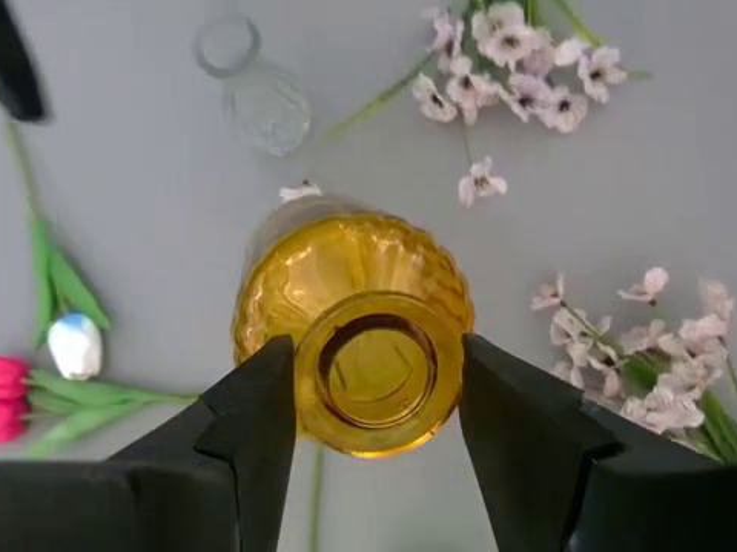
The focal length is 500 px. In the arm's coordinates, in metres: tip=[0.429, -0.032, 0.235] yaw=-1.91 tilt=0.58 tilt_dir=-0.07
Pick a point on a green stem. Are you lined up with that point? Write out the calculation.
Green stem: at (594, 40)
Spot straight below the gripper: (376, 367)
Offset right in the picture ≈ 0.135 m
Offset up in the picture ≈ 0.225 m
Picture right, in the arm's axes = (cos(yaw), sin(yaw)) = (cos(-1.91), sin(-1.91)) = (-0.333, -0.943)
Picture up, in the arm's axes = (-sin(yaw), cos(yaw)) = (0.943, -0.333)
Move = offset right × picture right + offset up × picture up = 0.135 × (-0.333, -0.943) + 0.225 × (0.943, -0.333) = (0.167, -0.202) m
Target = tip + move = (0.429, -0.032) + (0.167, -0.202) = (0.596, -0.234) m
Distance to move = √(0.167² + (-0.202)²) = 0.262 m
Lined up (within 0.02 m)? 0.262 ≥ 0.02, so no
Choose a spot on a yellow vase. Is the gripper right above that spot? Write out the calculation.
Yellow vase: at (352, 281)
Spot straight below the gripper: (376, 367)
Offset right in the picture ≈ -0.004 m
Offset up in the picture ≈ 0.019 m
Picture right, in the arm's axes = (cos(yaw), sin(yaw)) = (cos(-1.91), sin(-1.91)) = (-0.333, -0.943)
Picture up, in the arm's axes = (-sin(yaw), cos(yaw)) = (0.943, -0.333)
Move = offset right × picture right + offset up × picture up = -0.004 × (-0.333, -0.943) + 0.019 × (0.943, -0.333) = (0.019, -0.003) m
Target = tip + move = (0.429, -0.032) + (0.019, -0.003) = (0.448, -0.035) m
Distance to move = √(0.019² + (-0.003)²) = 0.019 m
Lined up (within 0.02 m)? 0.019 < 0.02, so yes
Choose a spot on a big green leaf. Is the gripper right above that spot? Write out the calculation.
Big green leaf: at (72, 290)
Spot straight below the gripper: (376, 367)
Offset right in the picture ≈ -0.248 m
Offset up in the picture ≈ 0.067 m
Picture right, in the arm's axes = (cos(yaw), sin(yaw)) = (cos(-1.91), sin(-1.91)) = (-0.333, -0.943)
Picture up, in the arm's axes = (-sin(yaw), cos(yaw)) = (0.943, -0.333)
Move = offset right × picture right + offset up × picture up = -0.248 × (-0.333, -0.943) + 0.067 × (0.943, -0.333) = (0.146, 0.212) m
Target = tip + move = (0.429, -0.032) + (0.146, 0.212) = (0.575, 0.180) m
Distance to move = √(0.146² + 0.212²) = 0.257 m
Lined up (within 0.02 m)? 0.257 ≥ 0.02, so no
